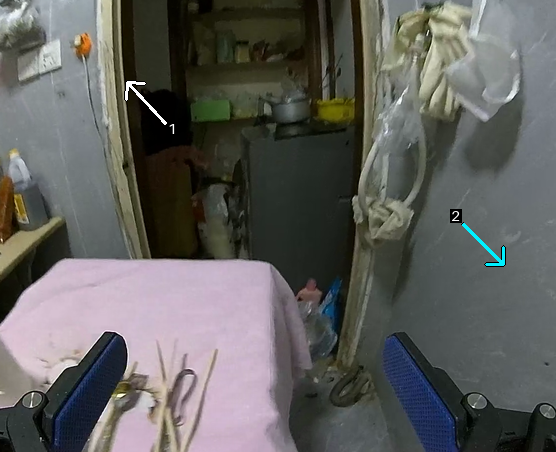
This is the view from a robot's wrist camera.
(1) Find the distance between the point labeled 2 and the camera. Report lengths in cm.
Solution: About 43.9 cm
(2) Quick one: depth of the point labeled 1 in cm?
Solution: About 72.5 cm
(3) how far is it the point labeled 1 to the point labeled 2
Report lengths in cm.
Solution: About 100.7 cm
